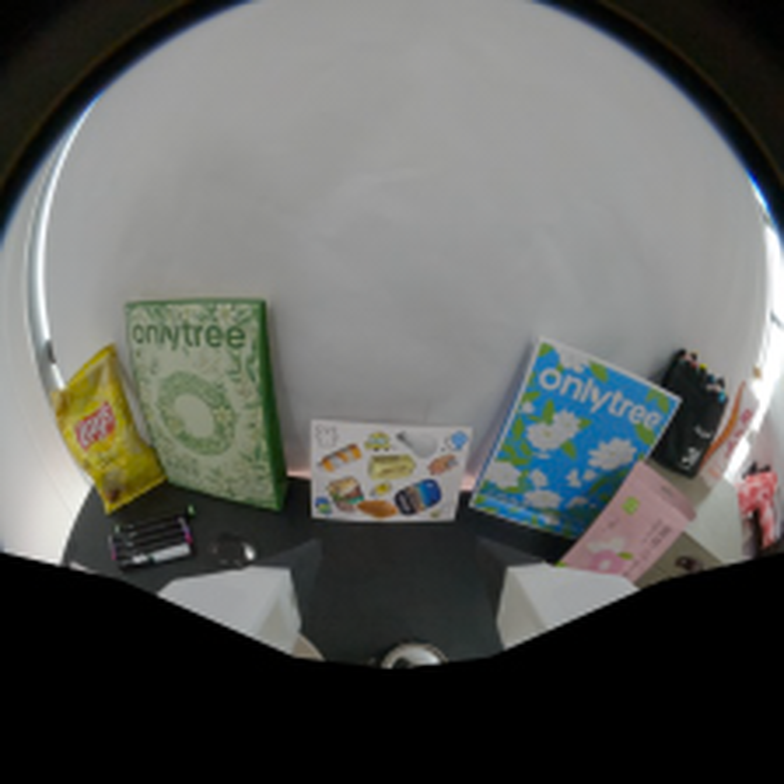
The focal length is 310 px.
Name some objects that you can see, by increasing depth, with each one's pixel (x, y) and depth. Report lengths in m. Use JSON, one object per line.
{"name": "green onlytree box", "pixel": [201, 365], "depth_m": 0.291}
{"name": "blue floral onlytree box", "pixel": [579, 421], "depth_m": 0.307}
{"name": "white sticker sheet", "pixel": [372, 474], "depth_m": 0.393}

